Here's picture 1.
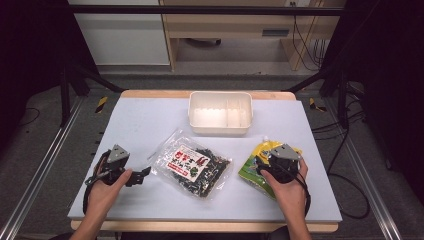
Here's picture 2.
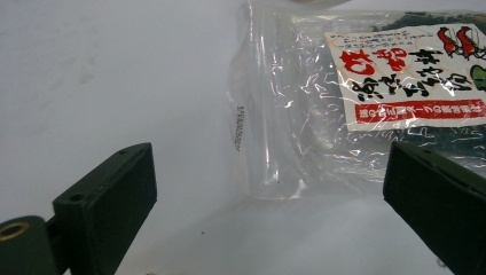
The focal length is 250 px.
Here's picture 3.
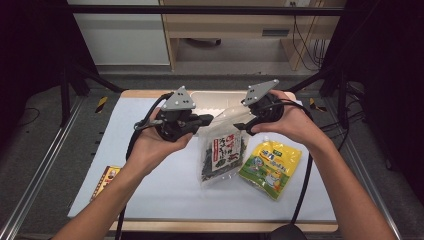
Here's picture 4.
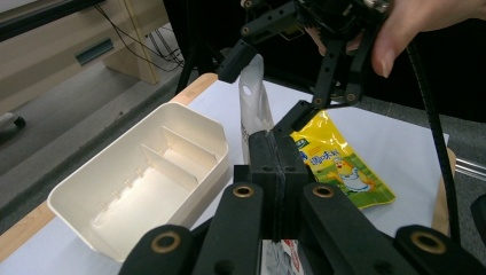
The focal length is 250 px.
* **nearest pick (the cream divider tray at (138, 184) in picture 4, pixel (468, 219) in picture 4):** cream divider tray at (138, 184) in picture 4
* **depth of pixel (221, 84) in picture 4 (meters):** 0.615
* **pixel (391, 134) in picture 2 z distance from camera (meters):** 0.172
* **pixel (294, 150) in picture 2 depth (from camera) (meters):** 0.171
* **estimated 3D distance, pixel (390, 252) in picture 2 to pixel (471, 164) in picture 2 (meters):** 0.088
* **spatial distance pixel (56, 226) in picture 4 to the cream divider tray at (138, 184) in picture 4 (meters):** 0.134
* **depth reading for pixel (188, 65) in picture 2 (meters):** 0.217
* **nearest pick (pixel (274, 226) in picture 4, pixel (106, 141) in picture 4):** pixel (274, 226) in picture 4
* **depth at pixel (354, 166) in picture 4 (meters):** 0.404
